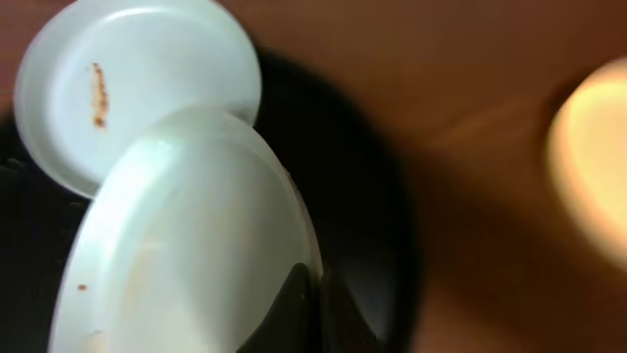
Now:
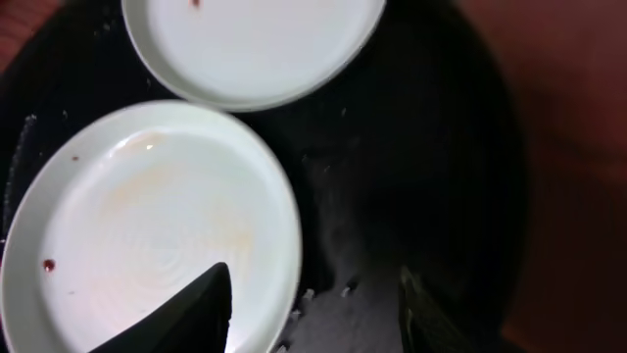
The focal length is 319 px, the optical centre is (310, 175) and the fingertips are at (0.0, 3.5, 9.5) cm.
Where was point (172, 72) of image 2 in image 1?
[87, 182]
